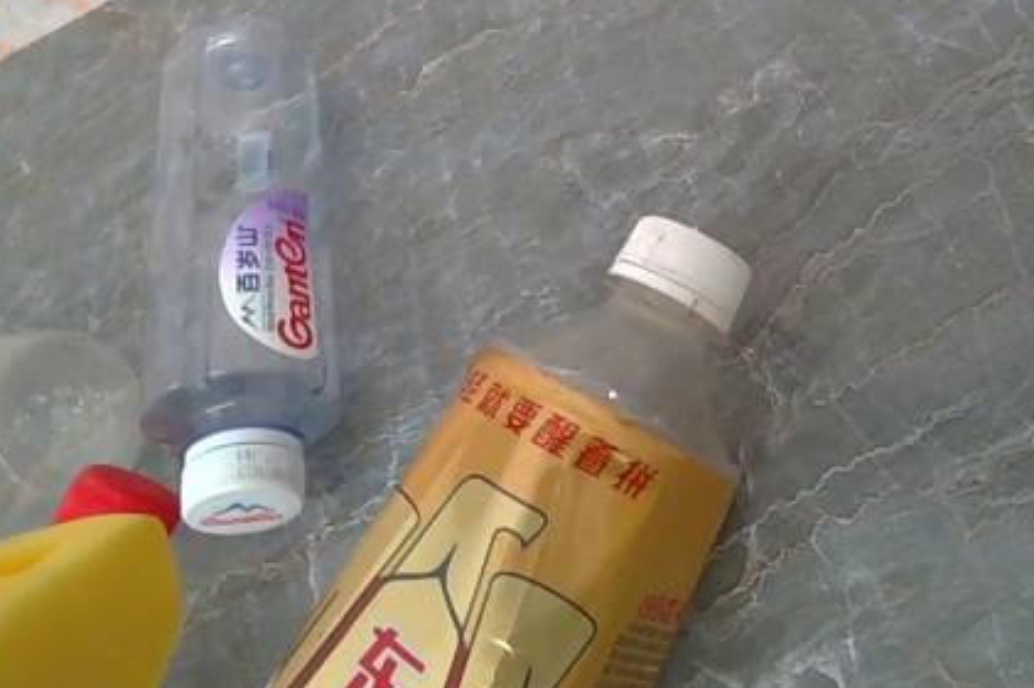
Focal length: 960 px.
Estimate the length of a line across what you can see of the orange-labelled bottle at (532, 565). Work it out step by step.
Actual size ≈ 6.5 cm
Edge pixels: (402, 481), (668, 653)
Apparent size = sqrt((668 - 402)^2 + (653 - 481)^2) = 317 px
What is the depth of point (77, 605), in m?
0.08
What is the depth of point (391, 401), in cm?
29.3
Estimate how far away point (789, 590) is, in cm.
21.3
